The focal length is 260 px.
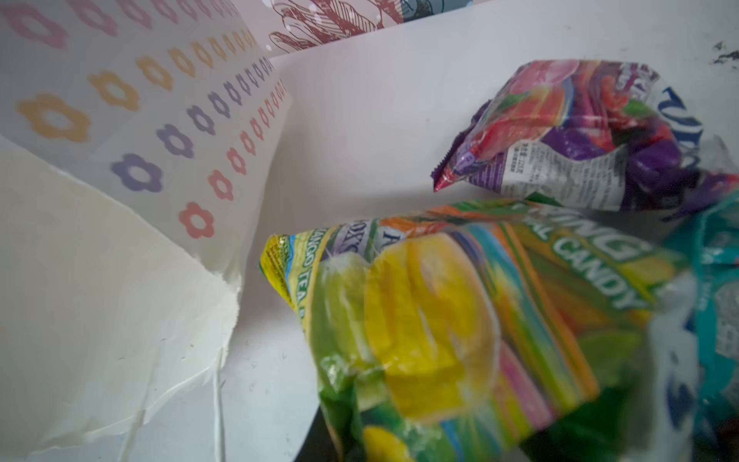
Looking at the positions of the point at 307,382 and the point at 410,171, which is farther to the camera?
the point at 410,171

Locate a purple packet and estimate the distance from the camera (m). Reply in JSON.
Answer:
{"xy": [579, 136], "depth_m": 0.118}

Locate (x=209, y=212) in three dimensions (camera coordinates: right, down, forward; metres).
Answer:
(-0.068, -0.006, 0.112)

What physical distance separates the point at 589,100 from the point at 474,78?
0.539 ft

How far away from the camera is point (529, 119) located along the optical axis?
0.404ft

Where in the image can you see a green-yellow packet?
(459, 312)

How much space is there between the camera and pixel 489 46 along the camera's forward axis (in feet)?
0.878

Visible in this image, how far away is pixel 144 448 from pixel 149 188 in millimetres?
227

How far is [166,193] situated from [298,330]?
13.6 cm

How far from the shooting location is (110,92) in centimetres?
9.2

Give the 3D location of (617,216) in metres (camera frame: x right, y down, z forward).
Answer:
(0.156, -0.007, 0.161)

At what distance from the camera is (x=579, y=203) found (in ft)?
0.473

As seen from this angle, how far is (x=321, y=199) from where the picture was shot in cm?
25.3

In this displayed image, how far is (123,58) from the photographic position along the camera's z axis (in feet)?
0.328

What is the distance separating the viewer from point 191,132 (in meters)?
0.117

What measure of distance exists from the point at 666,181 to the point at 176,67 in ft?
0.731

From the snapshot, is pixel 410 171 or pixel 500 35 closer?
pixel 410 171

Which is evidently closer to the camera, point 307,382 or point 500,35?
point 307,382

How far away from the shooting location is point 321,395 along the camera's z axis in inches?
2.57
